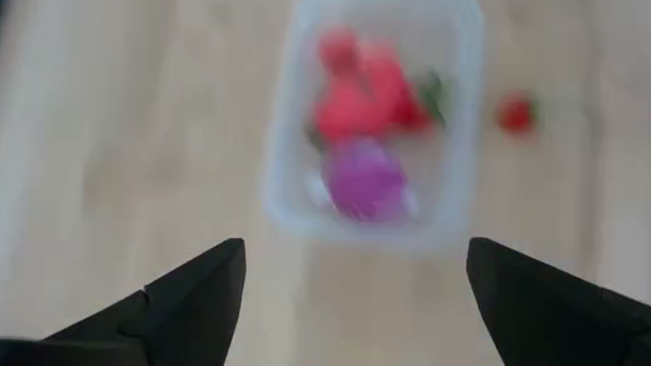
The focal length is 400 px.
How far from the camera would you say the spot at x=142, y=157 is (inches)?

12.4

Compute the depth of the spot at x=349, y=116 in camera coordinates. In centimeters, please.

25.8

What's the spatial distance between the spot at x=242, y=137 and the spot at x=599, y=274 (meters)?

0.272

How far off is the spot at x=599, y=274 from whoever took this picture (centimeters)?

26.8

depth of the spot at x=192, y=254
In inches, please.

11.7

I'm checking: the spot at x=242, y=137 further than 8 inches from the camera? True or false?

True

